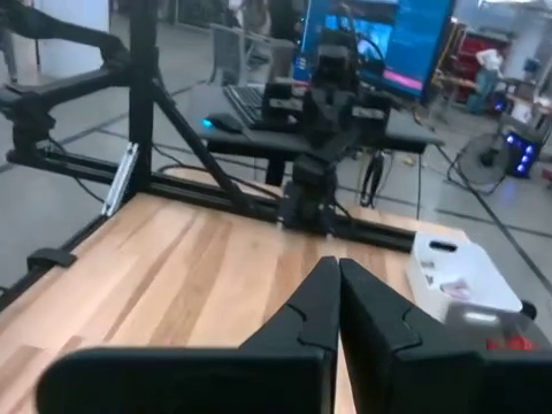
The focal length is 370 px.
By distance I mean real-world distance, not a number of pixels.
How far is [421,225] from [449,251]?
0.183m

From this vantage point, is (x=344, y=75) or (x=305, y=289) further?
(x=344, y=75)

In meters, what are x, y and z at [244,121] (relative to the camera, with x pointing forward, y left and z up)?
(1.129, 0.092, 0.255)

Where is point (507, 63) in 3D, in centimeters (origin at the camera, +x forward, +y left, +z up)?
(433.9, -281.9, 174.3)

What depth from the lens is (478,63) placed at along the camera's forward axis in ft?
14.612

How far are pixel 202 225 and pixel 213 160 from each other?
0.432 feet

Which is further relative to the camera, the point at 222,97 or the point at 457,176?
the point at 457,176

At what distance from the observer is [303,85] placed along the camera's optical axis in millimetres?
556

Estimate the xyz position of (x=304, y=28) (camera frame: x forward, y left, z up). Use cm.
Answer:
(118.6, -9.1, 56.8)

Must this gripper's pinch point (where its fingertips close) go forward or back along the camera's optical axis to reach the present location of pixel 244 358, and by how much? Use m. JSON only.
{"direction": "back", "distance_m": 0.072}

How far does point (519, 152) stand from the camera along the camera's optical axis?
406.6cm

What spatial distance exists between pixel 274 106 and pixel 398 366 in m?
0.533

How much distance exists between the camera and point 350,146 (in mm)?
811

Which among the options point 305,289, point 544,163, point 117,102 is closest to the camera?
point 305,289

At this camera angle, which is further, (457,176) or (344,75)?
(457,176)

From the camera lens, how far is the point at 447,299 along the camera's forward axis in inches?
21.22

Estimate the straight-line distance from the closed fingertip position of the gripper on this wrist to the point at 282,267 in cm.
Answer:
57.1

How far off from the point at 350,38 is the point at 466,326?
0.472m

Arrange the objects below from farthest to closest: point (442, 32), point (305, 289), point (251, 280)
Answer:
point (442, 32) → point (251, 280) → point (305, 289)

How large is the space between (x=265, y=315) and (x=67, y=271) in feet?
0.976

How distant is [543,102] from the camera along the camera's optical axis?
4.173m

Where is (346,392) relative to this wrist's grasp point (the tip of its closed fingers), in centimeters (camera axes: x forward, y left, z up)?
(35.7, -7.1, -21.6)

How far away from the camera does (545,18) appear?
4.084 metres

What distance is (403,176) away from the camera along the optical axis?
3.589 metres

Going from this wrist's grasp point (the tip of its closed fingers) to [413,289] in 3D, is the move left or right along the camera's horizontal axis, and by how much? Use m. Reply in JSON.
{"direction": "right", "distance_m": 0.232}

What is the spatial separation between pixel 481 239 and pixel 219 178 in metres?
2.657

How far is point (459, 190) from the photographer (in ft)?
11.920
